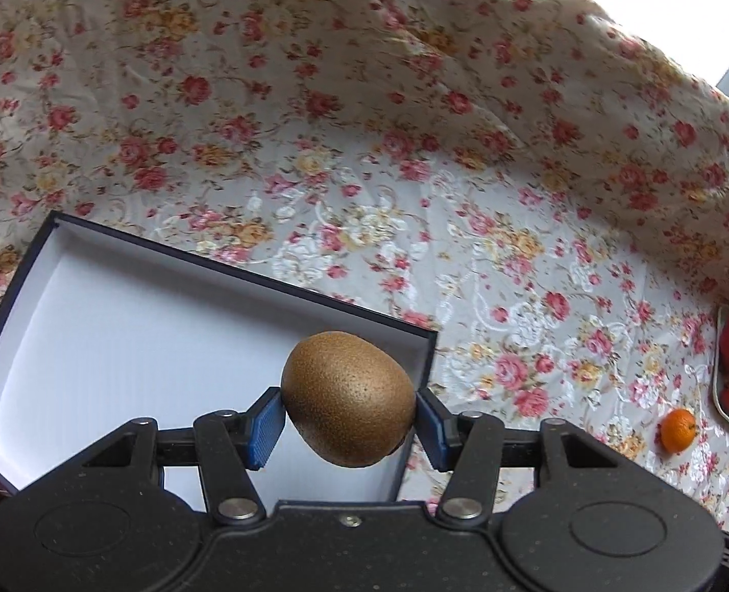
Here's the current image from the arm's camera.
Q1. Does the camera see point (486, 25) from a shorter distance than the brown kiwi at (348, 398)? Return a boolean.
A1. False

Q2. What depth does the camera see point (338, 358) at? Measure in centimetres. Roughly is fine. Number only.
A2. 13

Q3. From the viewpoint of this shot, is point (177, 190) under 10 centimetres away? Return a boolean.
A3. False

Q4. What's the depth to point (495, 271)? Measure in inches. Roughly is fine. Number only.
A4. 12

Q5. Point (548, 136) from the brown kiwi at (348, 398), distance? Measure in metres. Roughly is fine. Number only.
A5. 0.32

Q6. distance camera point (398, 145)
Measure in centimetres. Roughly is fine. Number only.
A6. 34

